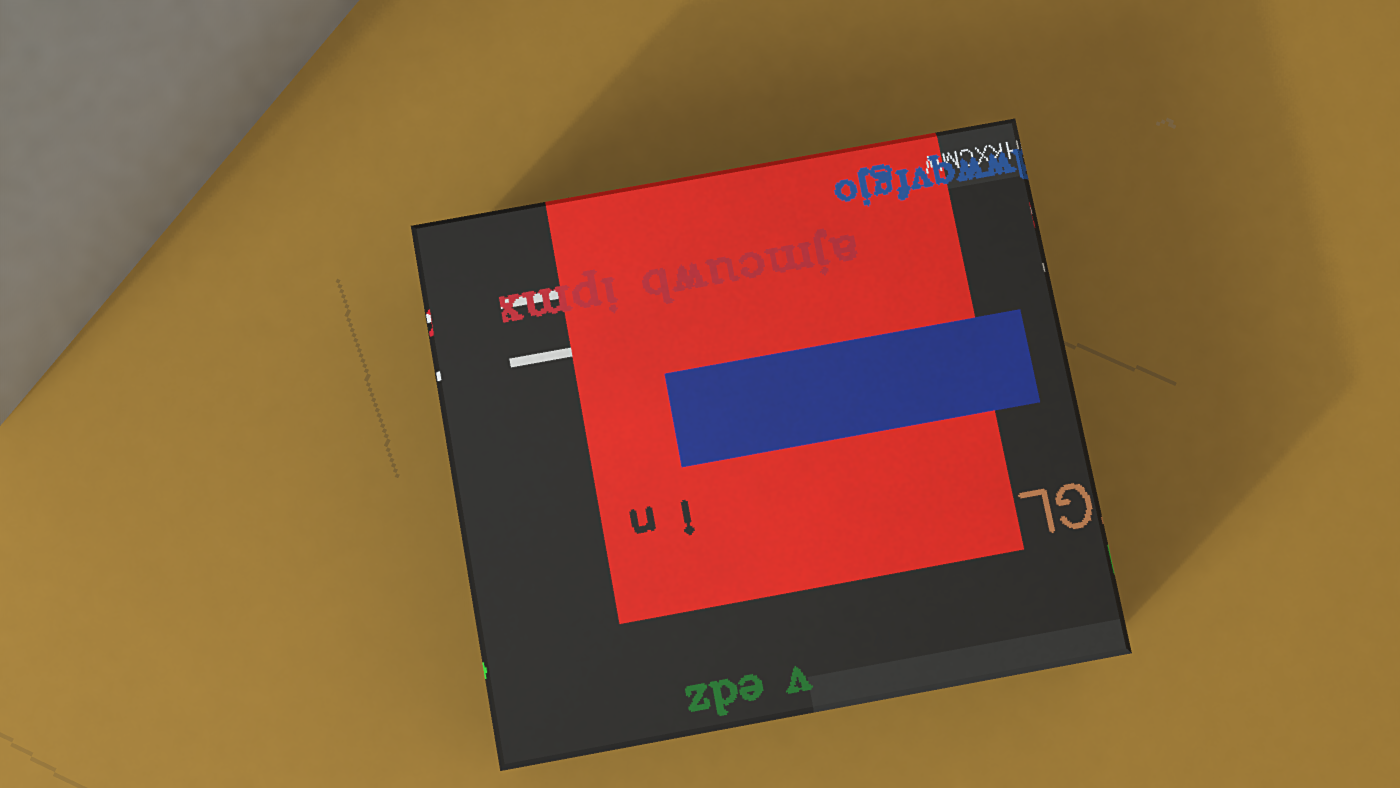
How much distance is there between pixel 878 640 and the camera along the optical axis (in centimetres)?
25.9

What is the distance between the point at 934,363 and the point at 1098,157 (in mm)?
54

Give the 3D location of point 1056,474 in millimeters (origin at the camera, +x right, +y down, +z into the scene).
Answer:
(48, 11, 263)

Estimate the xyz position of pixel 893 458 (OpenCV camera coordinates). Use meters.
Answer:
(0.026, 0.009, 0.263)

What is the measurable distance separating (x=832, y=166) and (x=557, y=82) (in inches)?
2.09

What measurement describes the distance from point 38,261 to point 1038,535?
0.140 meters

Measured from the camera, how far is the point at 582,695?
25.8 centimetres

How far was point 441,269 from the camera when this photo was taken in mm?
267

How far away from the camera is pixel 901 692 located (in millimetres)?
258

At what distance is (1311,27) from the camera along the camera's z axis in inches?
11.89

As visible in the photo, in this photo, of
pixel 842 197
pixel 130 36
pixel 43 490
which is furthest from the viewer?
pixel 43 490

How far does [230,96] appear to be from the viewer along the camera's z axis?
0.285 meters

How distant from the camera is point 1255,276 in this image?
29.5cm

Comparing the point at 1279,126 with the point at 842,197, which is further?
the point at 1279,126

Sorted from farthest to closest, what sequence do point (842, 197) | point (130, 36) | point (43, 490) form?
point (43, 490), point (842, 197), point (130, 36)

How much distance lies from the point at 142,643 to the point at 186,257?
0.190 ft

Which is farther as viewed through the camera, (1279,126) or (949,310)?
(1279,126)

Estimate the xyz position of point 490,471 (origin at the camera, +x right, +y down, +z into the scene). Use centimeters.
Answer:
(-2.8, 1.0, 26.3)

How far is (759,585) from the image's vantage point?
0.260 m

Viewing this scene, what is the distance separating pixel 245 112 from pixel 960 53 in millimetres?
109

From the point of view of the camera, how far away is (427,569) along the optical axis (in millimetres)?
288
